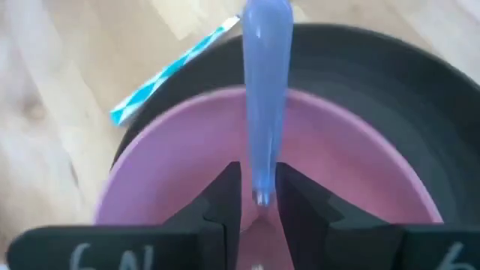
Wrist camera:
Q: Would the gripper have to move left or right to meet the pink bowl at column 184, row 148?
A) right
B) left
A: B
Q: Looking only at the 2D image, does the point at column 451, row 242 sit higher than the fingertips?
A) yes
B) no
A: B
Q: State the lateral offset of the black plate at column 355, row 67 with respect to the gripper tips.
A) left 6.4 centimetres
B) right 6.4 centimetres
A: B
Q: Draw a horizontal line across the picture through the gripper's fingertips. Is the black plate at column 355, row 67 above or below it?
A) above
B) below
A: A
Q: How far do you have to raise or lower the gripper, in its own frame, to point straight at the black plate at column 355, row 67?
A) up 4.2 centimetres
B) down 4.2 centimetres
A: A
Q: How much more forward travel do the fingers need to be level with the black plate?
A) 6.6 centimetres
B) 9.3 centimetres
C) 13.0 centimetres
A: A
